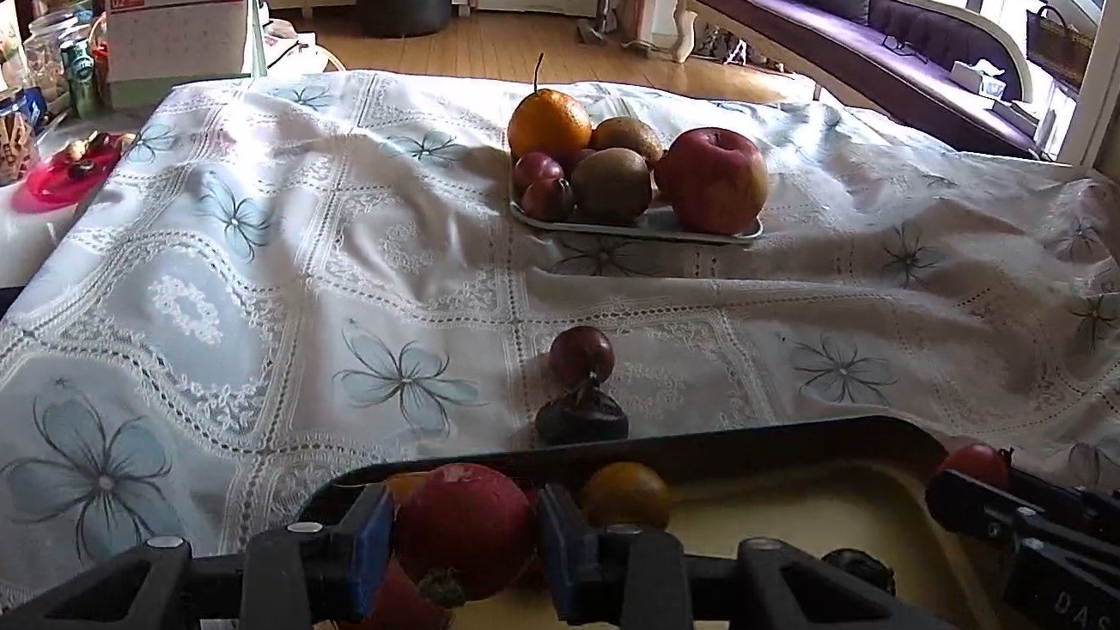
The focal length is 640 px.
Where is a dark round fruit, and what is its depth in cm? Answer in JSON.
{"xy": [581, 353], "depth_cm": 34.6}
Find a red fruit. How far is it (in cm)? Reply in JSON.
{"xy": [461, 535], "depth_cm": 13.5}
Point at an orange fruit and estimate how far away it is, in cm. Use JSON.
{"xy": [618, 493], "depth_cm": 24.7}
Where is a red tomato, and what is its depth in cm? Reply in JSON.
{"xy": [981, 462], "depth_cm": 18.3}
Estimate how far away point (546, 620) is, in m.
0.235
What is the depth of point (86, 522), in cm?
18.7
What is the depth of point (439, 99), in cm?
60.0
